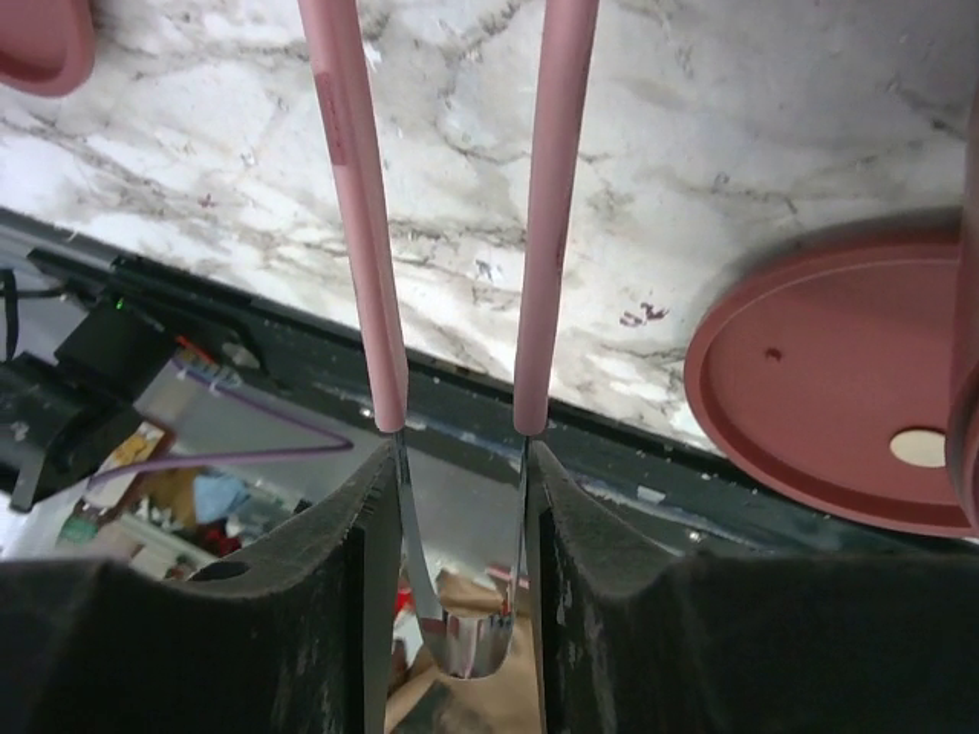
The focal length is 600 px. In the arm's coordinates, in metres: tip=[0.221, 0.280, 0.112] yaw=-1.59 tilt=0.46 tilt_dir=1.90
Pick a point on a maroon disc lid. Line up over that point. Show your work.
Maroon disc lid: at (817, 367)
Going straight down, the gripper lands at: (599, 197)
Offset right in the picture ~ 0.088 m
Offset up in the picture ~ -0.041 m
Picture right, in the arm's axes = (cos(yaw), sin(yaw)) = (cos(-1.59), sin(-1.59)) = (-0.019, -1.000)
Picture up, in the arm's axes = (-sin(yaw), cos(yaw)) = (1.000, -0.019)
Move = offset right * picture right + offset up * picture up = 0.088 * (-0.019, -1.000) + (-0.041) * (1.000, -0.019) = (-0.043, -0.087) m
New position = tip + move = (0.221, 0.280) + (-0.043, -0.087) = (0.178, 0.193) m
Distance to move = sqrt((-0.043)**2 + (-0.087)**2) = 0.097 m
Lined up already (within 0.02 m)? 0.097 >= 0.02, so no
